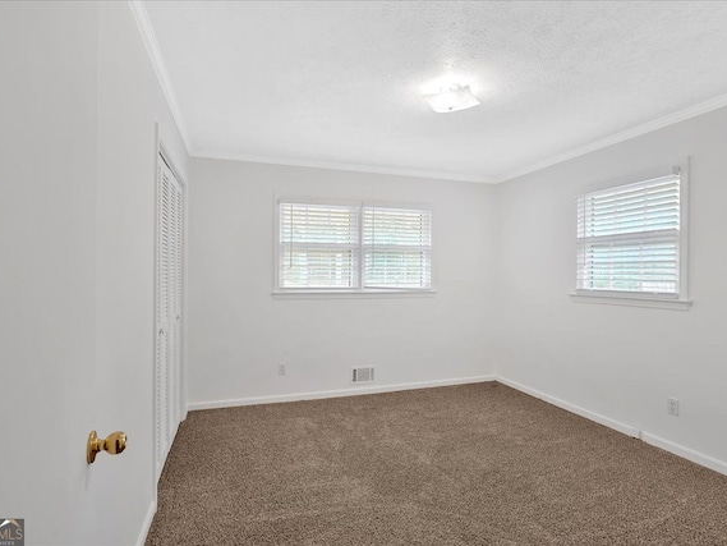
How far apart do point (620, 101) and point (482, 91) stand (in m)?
0.98

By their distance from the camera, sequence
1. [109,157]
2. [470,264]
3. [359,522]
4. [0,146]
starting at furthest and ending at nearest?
[470,264], [359,522], [109,157], [0,146]

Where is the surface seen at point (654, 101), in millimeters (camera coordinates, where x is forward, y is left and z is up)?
(2759, -1942, 1144)

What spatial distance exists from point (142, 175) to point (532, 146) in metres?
3.24

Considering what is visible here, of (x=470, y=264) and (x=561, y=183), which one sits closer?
(x=561, y=183)

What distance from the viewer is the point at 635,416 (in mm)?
3298

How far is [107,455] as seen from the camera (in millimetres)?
1374

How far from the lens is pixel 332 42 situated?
2.01 meters

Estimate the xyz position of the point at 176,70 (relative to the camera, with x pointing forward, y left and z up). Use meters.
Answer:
(2.26, 1.06, 1.15)

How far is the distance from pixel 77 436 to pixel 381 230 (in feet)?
12.4

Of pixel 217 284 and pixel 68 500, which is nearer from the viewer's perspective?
pixel 68 500

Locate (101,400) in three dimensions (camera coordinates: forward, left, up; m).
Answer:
(1.32, 0.87, -0.42)

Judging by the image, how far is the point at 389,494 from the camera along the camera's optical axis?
7.79 feet

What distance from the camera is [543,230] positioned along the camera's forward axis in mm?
4212

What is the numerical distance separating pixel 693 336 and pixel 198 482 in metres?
3.47

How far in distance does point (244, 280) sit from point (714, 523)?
12.1 ft

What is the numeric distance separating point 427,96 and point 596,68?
93cm

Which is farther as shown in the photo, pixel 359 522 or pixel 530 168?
pixel 530 168

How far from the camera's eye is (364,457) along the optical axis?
2.85 m

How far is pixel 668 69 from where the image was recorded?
232cm

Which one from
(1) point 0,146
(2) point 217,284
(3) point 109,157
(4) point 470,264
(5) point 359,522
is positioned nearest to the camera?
(1) point 0,146

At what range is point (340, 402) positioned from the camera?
406cm

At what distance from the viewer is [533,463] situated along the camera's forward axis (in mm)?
2785
